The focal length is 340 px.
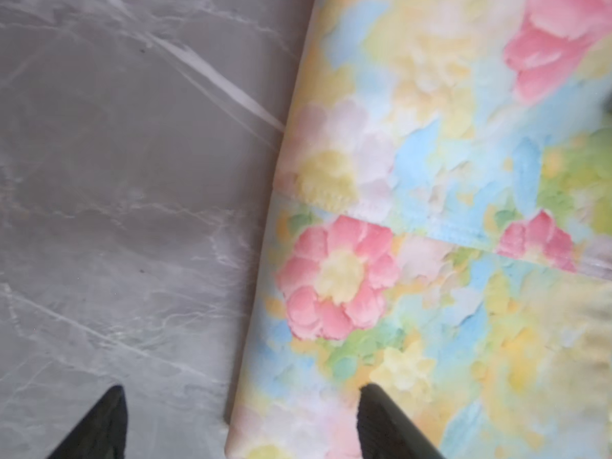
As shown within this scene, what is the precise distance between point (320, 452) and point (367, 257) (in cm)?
7.9

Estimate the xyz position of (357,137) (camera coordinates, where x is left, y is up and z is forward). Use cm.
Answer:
(-1.7, 3.0, 12.4)

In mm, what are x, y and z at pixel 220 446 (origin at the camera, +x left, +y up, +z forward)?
(42, -97, 165)

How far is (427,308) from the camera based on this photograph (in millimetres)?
146

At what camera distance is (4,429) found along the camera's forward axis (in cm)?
14.0

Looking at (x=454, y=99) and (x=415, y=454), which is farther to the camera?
(x=454, y=99)

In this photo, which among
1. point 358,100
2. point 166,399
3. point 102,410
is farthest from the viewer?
point 166,399

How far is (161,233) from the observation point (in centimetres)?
14.3

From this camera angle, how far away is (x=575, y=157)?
0.479ft

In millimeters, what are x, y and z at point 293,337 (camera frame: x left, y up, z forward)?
(6, -39, 136)

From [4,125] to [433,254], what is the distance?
18.0 cm

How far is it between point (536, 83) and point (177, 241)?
0.482ft

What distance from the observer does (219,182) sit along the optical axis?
0.145 m

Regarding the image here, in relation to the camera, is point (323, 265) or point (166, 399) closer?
point (323, 265)

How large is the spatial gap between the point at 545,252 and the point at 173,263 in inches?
5.91

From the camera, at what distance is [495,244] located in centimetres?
14.7

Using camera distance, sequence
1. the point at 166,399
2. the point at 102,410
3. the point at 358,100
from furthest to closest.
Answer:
1. the point at 166,399
2. the point at 358,100
3. the point at 102,410

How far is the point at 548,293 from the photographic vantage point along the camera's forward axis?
0.158m

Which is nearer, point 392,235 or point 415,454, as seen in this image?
point 415,454

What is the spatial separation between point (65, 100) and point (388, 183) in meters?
0.133

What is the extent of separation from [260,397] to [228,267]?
0.167 ft

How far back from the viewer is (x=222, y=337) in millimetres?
157

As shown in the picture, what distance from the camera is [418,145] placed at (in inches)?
5.13
